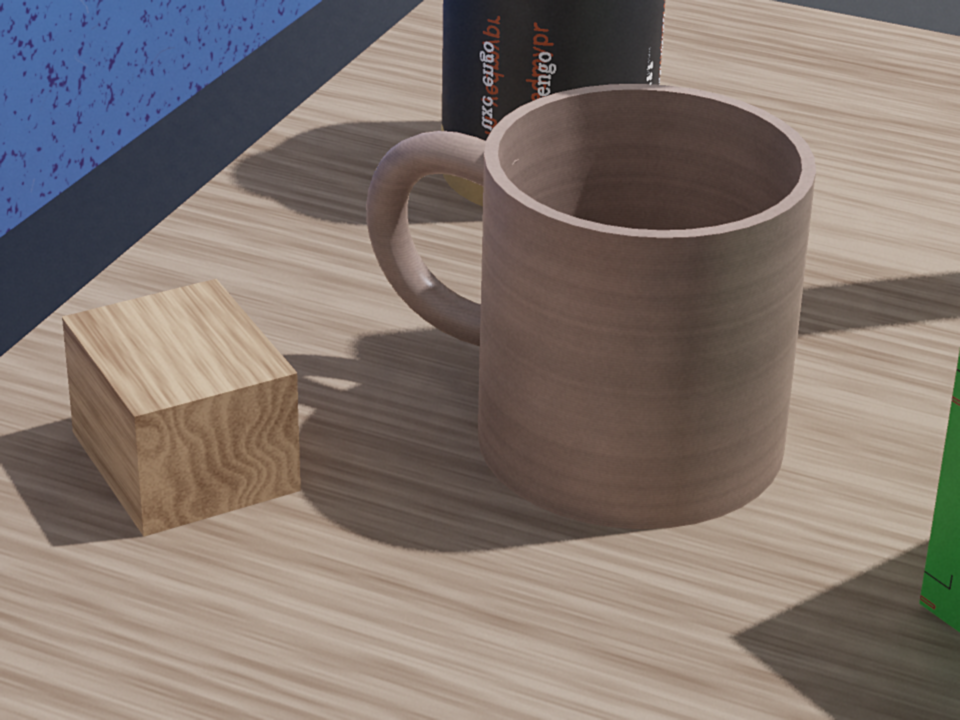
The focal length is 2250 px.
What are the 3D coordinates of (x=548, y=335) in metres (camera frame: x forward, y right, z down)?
(0.492, 0.015, -0.005)

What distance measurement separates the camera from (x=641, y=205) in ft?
1.791

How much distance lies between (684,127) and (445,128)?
0.124 m

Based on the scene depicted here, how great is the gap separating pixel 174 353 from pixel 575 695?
12.2 centimetres

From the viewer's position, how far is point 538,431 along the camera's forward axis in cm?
50.7

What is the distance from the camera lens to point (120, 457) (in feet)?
1.660

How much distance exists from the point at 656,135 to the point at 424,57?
0.199m

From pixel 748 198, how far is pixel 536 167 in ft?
0.166

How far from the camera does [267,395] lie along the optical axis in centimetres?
50.2

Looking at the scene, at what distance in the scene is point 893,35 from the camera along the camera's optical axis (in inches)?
29.19

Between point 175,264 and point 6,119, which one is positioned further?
point 6,119

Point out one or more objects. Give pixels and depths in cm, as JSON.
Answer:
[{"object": "mug", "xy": [621, 318], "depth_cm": 48.2}]

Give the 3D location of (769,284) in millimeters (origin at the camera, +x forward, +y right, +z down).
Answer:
(488, 63, -16)

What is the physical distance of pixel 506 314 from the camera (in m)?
0.501

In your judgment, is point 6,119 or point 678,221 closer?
point 678,221

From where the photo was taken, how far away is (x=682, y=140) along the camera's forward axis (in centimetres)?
53.5

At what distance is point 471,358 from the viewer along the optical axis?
570 millimetres

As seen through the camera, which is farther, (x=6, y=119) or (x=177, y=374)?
(x=6, y=119)
